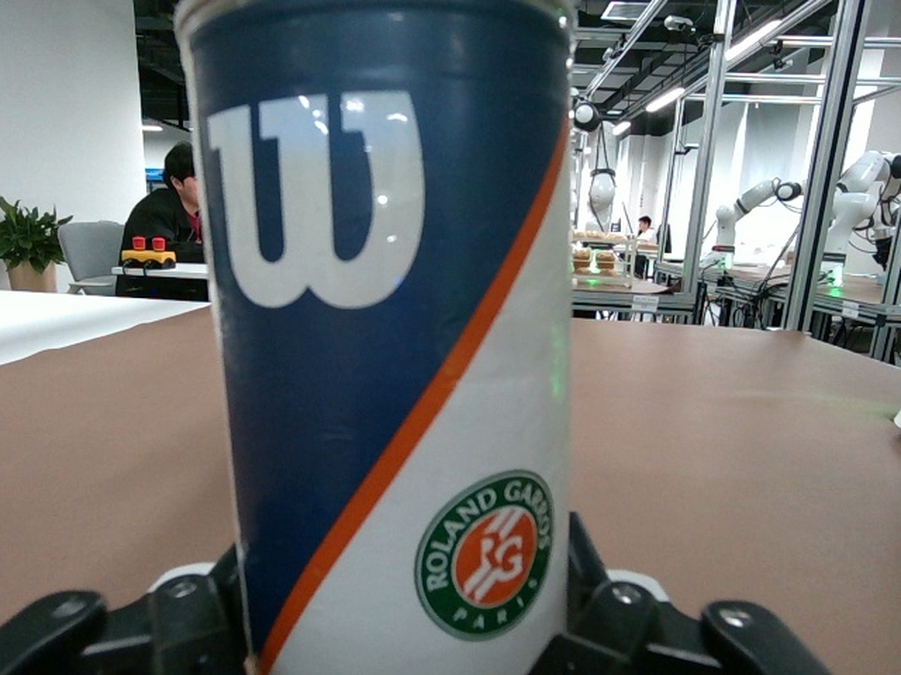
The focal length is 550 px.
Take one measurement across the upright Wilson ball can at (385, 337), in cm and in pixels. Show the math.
Actual size ≈ 5.9 cm
Edge pixels: (218, 337), (569, 337)
Apparent size = 569 - 218 = 351 px
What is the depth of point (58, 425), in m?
0.454
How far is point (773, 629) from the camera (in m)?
0.099
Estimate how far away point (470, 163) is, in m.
0.076
